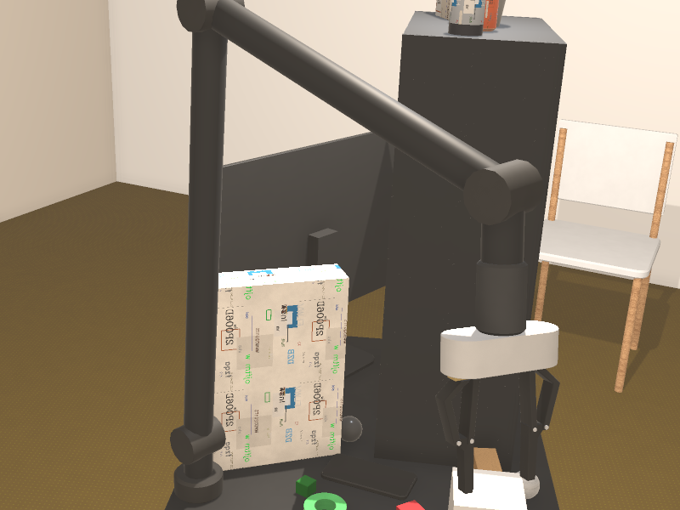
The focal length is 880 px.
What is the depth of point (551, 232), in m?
3.251
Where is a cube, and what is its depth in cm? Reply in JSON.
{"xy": [306, 486], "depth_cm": 131.2}
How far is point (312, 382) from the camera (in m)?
1.369
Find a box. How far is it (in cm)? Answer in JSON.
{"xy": [280, 364], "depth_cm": 133.9}
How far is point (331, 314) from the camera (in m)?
1.337
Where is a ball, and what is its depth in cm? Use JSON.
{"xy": [350, 428], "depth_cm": 144.5}
